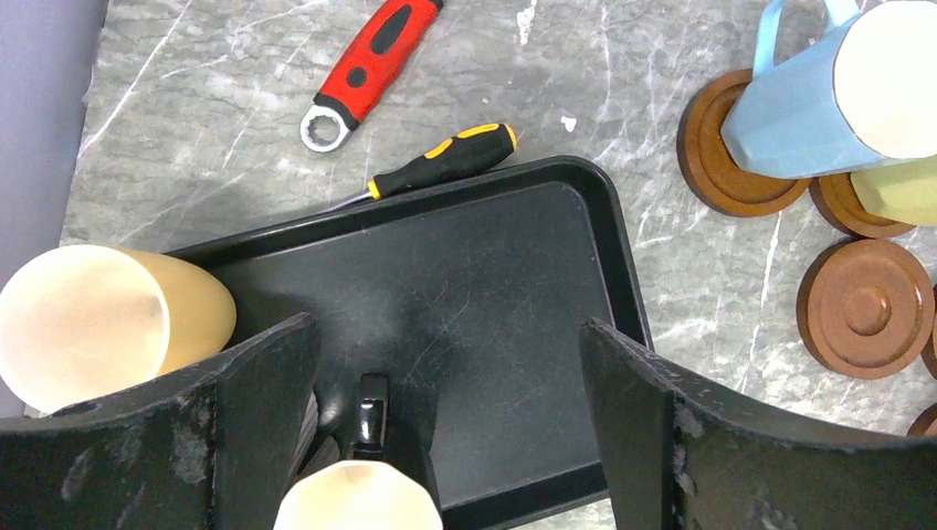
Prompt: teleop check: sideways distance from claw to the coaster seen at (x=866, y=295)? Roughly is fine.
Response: Right by 32cm

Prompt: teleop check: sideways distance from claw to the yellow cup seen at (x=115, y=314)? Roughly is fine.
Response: Left by 20cm

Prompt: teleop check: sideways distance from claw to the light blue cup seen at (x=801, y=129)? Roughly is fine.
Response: Right by 20cm

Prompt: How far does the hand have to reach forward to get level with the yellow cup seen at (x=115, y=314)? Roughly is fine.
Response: 7cm

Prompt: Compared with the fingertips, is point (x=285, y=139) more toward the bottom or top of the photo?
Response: Top

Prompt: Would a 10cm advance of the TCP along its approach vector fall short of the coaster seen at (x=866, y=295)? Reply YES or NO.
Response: YES

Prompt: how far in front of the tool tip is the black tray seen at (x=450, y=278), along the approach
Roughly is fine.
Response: 13cm

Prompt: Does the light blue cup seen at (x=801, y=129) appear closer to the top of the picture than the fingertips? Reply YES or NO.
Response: YES

